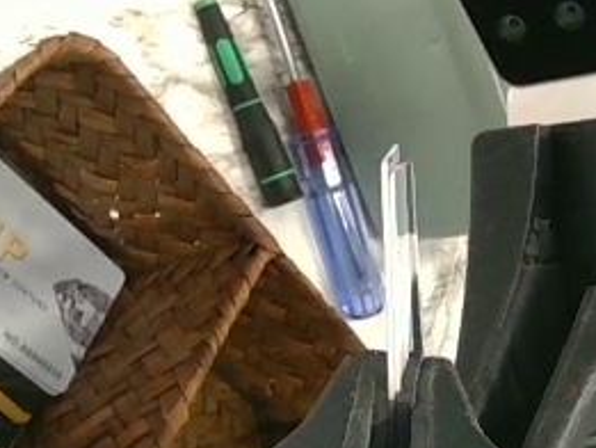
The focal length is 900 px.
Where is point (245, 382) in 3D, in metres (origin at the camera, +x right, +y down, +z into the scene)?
(-0.021, 0.066, 0.377)

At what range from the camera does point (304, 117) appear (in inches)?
17.35

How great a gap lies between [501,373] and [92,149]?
167mm

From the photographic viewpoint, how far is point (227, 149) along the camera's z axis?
0.417 m

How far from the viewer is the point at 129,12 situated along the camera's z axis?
39.1 cm

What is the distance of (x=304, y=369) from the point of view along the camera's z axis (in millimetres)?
352

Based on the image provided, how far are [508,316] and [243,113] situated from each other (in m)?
0.240

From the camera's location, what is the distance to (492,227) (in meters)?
0.225

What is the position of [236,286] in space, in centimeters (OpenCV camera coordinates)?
(-1.9, 2.0, 29.4)

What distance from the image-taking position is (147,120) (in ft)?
0.933

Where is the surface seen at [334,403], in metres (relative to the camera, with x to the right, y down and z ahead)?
(0.005, 0.024, 0.120)

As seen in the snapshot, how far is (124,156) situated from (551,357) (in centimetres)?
16.0

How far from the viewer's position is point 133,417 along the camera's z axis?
27.2cm

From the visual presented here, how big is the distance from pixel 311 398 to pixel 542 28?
18.5 centimetres

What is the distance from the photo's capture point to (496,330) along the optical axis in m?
0.200

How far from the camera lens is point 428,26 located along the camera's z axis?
16.18 inches
